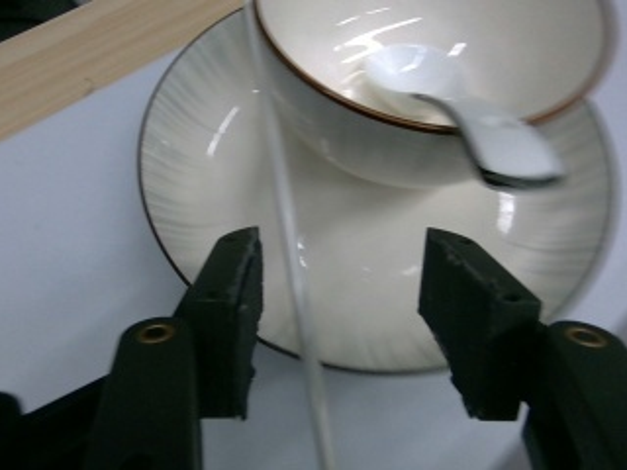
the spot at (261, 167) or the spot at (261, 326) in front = The spot at (261, 326)
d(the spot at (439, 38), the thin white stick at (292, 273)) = 11.3 centimeters
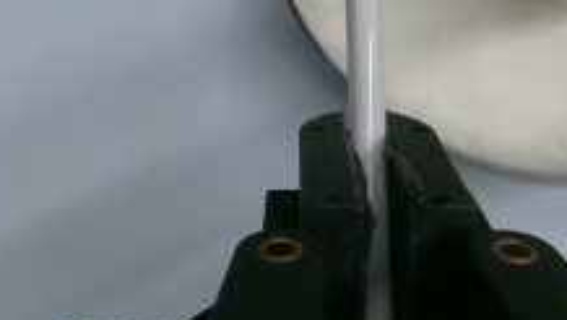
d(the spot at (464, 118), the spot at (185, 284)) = 10.6 centimeters
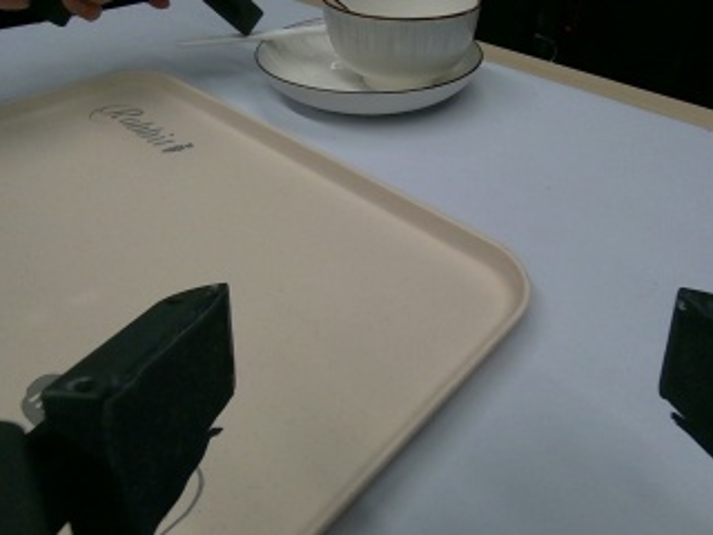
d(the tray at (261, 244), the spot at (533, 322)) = 14.2 centimeters
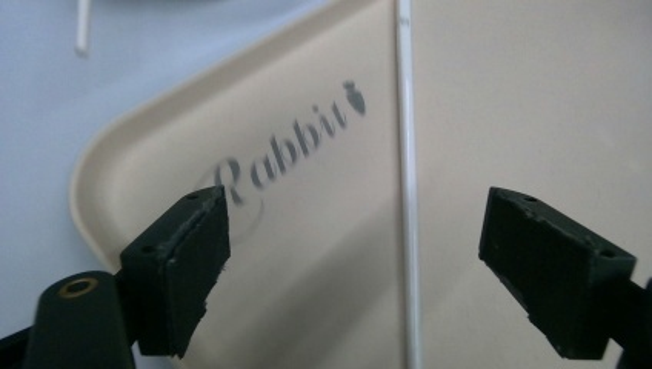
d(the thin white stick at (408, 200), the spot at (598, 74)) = 15.6 centimeters
